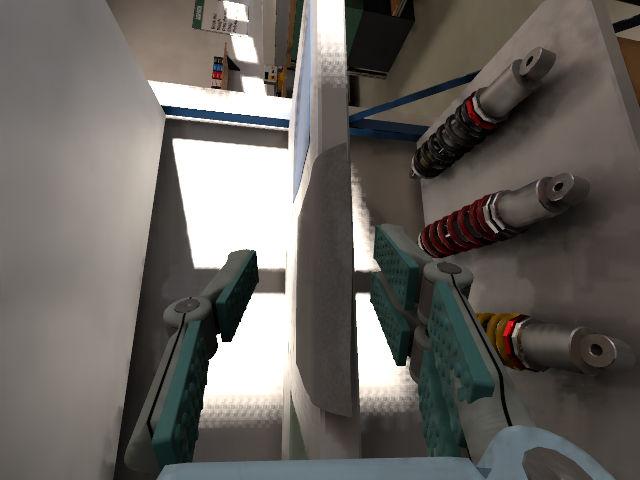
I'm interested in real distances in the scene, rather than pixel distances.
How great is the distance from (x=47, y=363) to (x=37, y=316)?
67mm

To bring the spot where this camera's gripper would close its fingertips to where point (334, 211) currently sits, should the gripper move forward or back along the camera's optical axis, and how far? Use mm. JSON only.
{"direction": "forward", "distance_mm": 86}

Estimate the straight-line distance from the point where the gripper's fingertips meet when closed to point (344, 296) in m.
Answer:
0.075

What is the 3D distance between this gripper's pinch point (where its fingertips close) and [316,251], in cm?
9.4

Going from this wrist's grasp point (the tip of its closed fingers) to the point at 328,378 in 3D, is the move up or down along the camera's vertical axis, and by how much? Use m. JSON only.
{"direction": "down", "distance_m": 0.077}

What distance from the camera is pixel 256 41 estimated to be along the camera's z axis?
3.857 m

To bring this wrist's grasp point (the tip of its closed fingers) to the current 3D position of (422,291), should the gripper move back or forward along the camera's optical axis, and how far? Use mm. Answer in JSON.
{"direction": "back", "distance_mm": 37}

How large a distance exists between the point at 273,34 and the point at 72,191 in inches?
87.94

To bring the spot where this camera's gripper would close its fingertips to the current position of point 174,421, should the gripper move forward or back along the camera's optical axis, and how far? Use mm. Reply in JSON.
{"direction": "back", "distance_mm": 73}

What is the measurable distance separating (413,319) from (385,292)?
2.1cm

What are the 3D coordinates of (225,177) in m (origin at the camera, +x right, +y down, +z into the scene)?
(-0.246, -0.163, 0.716)

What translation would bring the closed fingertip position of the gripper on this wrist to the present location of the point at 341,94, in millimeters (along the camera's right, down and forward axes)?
(23, -159, 135)

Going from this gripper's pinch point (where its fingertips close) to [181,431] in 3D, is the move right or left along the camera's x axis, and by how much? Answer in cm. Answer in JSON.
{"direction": "left", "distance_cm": 2.7}

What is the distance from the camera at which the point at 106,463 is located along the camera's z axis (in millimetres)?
487

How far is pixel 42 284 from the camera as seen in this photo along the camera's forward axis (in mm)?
335

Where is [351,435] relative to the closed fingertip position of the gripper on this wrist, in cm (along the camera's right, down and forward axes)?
(2.4, 12.0, 6.7)

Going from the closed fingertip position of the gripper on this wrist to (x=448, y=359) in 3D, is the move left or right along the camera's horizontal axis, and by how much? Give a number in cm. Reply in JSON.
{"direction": "right", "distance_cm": 3.1}

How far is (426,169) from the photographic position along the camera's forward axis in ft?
2.149

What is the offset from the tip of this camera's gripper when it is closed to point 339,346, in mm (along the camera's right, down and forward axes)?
(16, 55, 62)

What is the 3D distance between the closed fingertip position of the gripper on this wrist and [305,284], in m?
0.167
